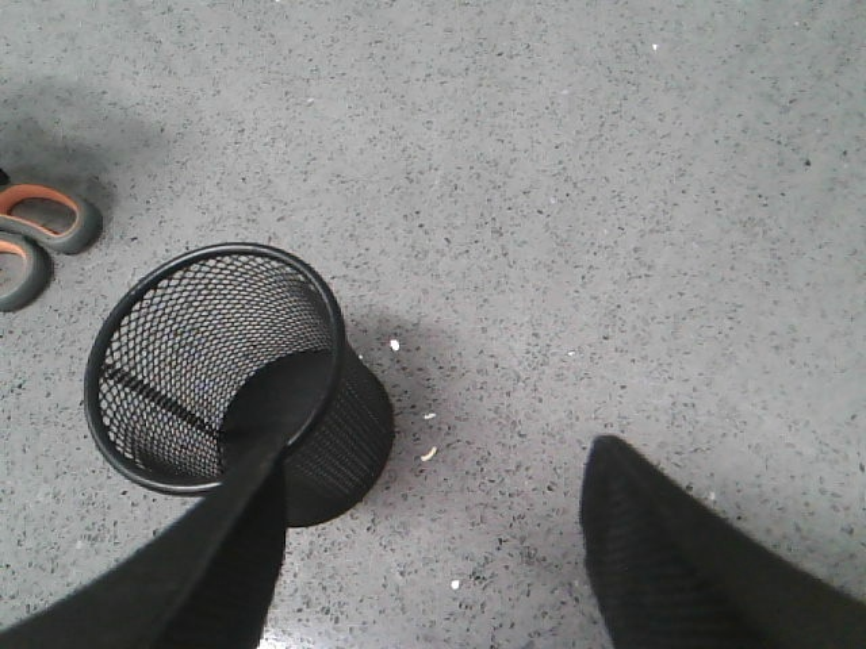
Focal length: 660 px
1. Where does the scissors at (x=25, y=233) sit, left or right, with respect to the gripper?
Left
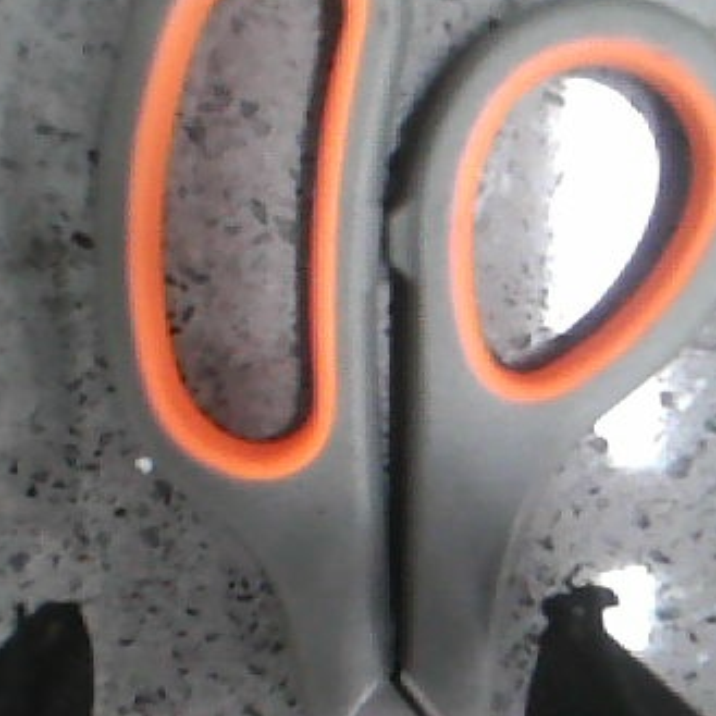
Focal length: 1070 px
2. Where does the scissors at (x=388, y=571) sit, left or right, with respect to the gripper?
Right
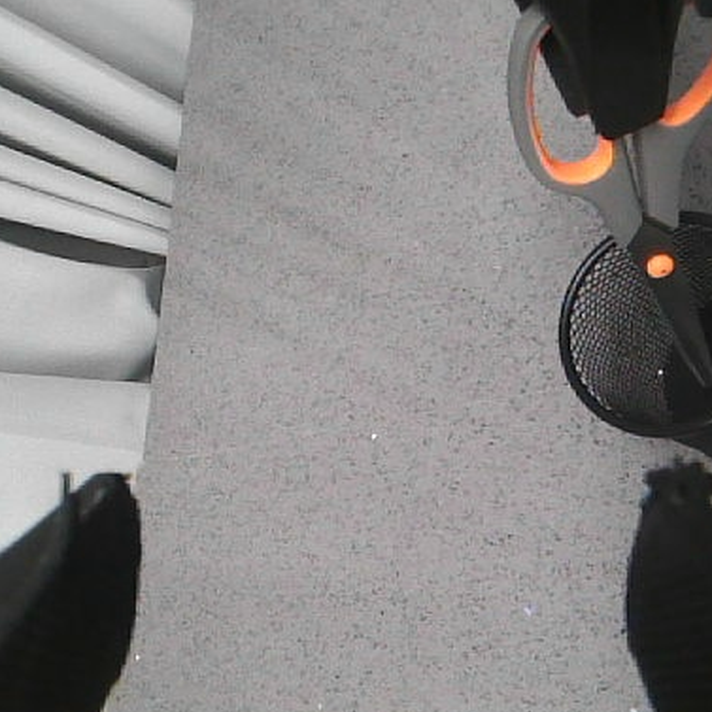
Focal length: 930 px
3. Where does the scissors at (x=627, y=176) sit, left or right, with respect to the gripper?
Right
